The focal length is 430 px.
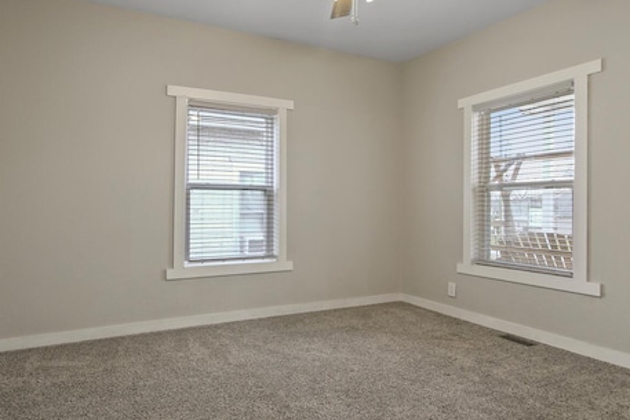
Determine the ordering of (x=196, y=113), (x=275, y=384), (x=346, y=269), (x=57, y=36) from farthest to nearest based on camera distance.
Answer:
(x=346, y=269) > (x=196, y=113) > (x=57, y=36) > (x=275, y=384)

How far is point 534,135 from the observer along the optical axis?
354 centimetres

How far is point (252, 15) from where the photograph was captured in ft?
11.3

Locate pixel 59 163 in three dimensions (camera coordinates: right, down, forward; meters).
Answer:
(-1.88, -0.34, 3.06)

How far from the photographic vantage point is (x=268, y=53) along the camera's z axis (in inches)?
154

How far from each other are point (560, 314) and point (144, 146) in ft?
11.1

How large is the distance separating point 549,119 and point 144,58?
10.5 ft

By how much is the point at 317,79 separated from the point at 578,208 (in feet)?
8.03

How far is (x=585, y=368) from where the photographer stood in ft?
9.40

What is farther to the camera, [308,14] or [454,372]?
[308,14]

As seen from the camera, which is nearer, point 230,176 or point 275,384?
point 275,384

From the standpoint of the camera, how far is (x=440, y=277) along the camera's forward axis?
14.1 ft

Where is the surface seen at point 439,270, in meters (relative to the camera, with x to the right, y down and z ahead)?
(1.19, 0.59, 4.30)

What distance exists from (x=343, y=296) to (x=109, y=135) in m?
2.63

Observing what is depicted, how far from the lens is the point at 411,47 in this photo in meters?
4.25

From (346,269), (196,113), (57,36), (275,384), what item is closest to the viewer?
(275,384)

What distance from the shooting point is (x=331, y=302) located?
4304 mm

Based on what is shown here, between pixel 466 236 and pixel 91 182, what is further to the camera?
pixel 466 236

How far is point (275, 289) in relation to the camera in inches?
157

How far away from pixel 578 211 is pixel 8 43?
416 cm

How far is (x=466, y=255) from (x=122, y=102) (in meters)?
3.21

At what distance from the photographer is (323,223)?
4.26 m

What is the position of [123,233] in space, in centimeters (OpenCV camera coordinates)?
(-150, 18, 329)
